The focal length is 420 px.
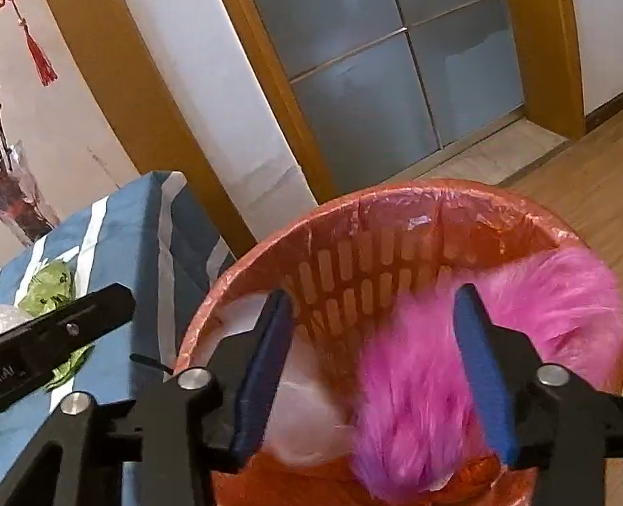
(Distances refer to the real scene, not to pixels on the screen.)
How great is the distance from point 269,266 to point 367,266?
3.41 inches

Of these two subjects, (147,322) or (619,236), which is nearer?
(147,322)

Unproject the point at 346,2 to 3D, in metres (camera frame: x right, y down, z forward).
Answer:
(0.086, -0.752, 1.102)

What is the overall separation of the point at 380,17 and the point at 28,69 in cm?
102.9

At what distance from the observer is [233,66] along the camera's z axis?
86.6 cm

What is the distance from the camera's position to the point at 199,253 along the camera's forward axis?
59.4cm

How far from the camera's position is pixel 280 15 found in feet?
3.556

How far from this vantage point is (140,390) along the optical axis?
276 mm

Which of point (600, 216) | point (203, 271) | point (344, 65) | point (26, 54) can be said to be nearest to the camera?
point (203, 271)

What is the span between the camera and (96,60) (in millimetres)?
751

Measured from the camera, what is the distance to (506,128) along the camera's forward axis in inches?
59.50

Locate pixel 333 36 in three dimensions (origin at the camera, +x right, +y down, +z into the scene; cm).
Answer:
(5.2, -65.6, 115.7)

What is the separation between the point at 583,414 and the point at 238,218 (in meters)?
1.039

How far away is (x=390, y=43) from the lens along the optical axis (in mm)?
1213

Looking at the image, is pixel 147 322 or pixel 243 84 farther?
pixel 243 84

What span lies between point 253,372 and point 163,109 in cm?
90.0

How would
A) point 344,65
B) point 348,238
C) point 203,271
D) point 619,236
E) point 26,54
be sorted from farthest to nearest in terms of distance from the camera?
point 344,65
point 619,236
point 26,54
point 203,271
point 348,238

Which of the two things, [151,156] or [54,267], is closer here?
[54,267]

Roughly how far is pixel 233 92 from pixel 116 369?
29.94 inches

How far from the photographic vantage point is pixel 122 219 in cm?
47.7

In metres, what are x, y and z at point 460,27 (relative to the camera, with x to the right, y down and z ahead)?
(0.500, -0.774, 1.228)

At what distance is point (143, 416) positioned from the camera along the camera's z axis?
7.2 cm

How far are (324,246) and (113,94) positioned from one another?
0.727 meters
